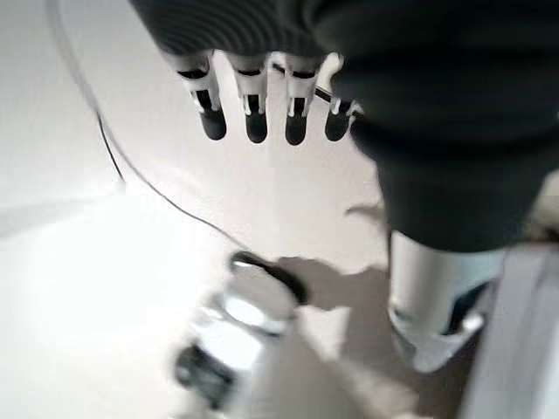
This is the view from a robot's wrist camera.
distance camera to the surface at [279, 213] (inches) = 26
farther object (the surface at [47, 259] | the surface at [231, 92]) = surface at [231, 92]
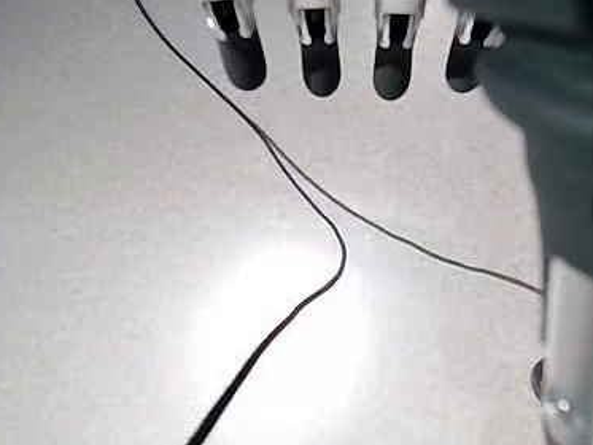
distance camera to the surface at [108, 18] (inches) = 32
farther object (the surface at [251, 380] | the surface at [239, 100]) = surface at [239, 100]
